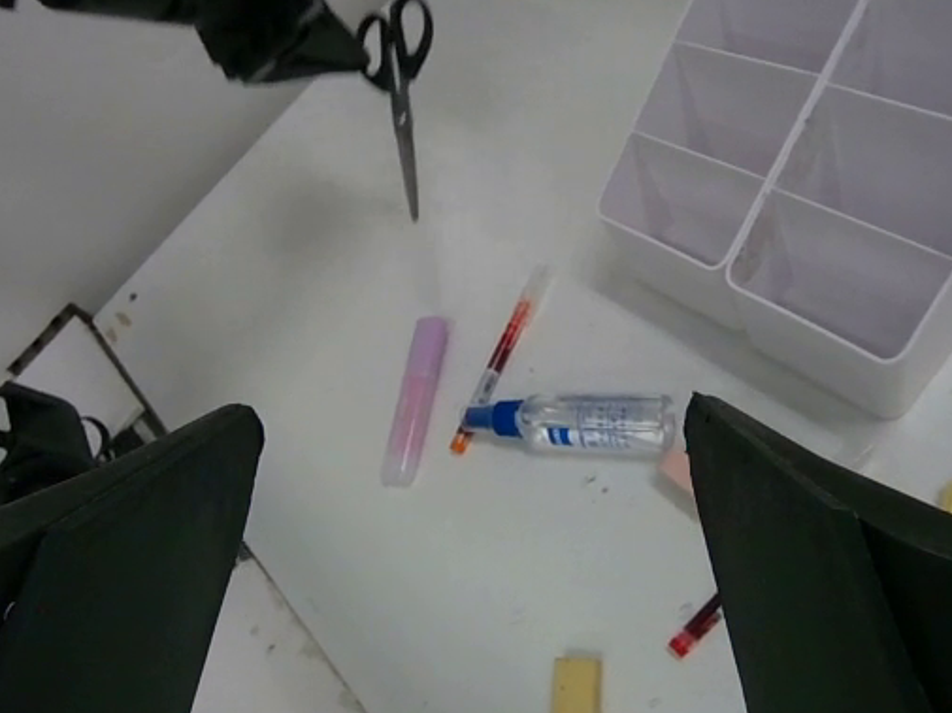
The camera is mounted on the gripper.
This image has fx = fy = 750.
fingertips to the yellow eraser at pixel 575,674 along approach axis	0.021 m
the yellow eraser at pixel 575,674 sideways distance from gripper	right by 0.045 m
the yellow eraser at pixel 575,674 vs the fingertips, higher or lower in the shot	lower
